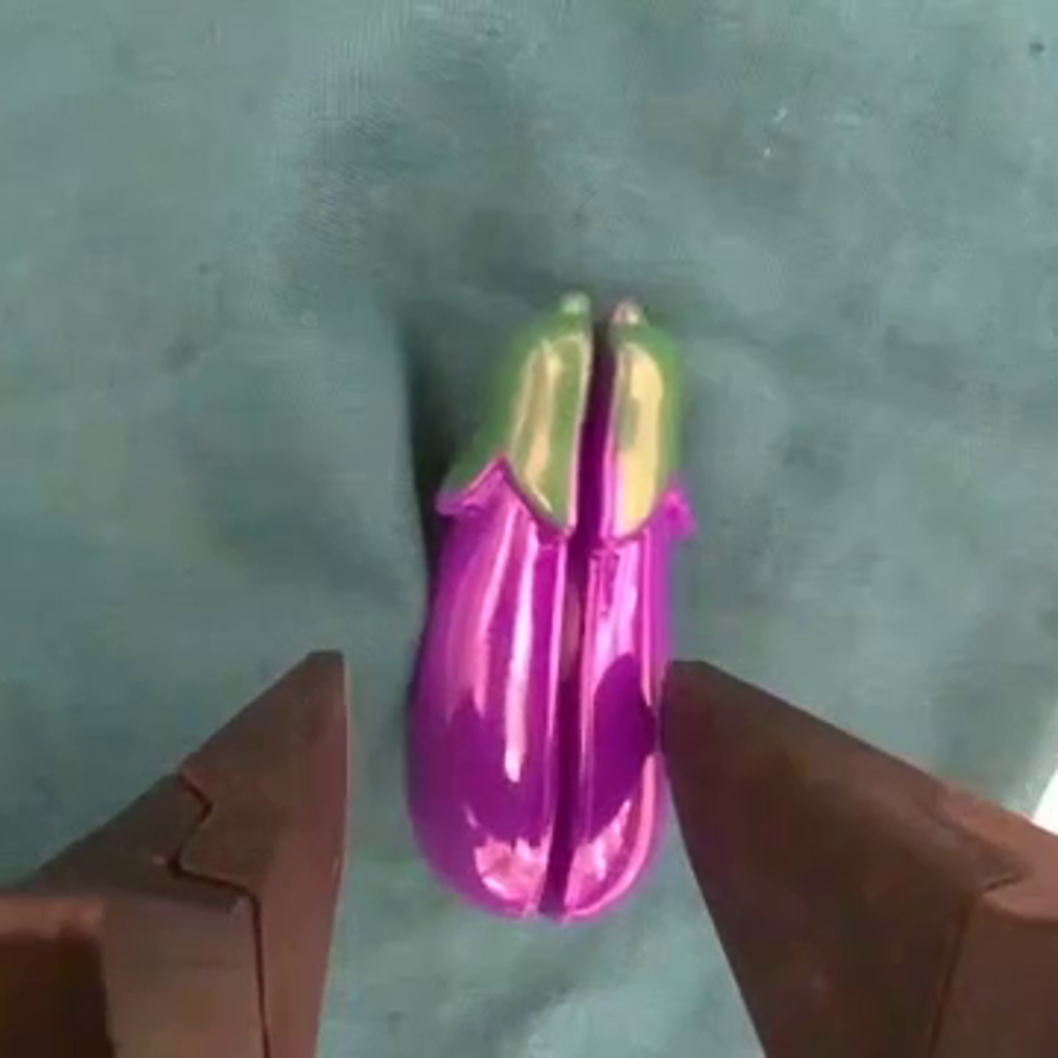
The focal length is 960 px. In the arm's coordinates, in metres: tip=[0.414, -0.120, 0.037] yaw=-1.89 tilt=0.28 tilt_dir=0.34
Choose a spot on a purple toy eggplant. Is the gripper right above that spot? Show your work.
Purple toy eggplant: pixel (545, 706)
Spot straight below the gripper: (498, 691)
Gap right in the picture ≈ 0.006 m
Gap up in the picture ≈ -0.002 m
Picture right, in the arm's axes = (cos(yaw), sin(yaw)) = (cos(-1.89), sin(-1.89)) = (-0.314, -0.949)
Picture up, in the arm's axes = (-sin(yaw), cos(yaw)) = (0.949, -0.314)
Move = gap right × picture right + gap up × picture up = 0.006 × (-0.314, -0.949) + (-0.002) × (0.949, -0.314) = (-0.004, -0.005) m
New position = tip + move = (0.414, -0.120) + (-0.004, -0.005) = (0.410, -0.125) m
Length of the move = √((-0.004)² + (-0.005)²) = 0.006 m
Lined up (within 0.02 m)? 0.006 < 0.02, so yes
